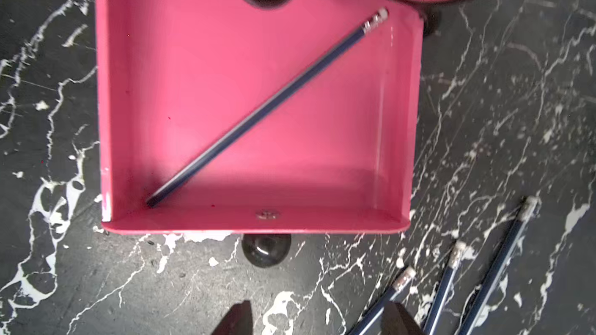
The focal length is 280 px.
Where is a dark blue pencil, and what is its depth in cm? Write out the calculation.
Pixel: (382, 15)
Endpoints: (147, 205), (386, 10)
Span in pixels = √((386 - 147)² + (205 - 10)²) = 308 px
Real span ≈ 19.5 cm
Depth = focal length × real span / span in pixels = 280 × 19.5 / 308 = 17.7 cm
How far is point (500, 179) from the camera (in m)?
0.224
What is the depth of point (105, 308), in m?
0.188
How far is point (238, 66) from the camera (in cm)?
18.3
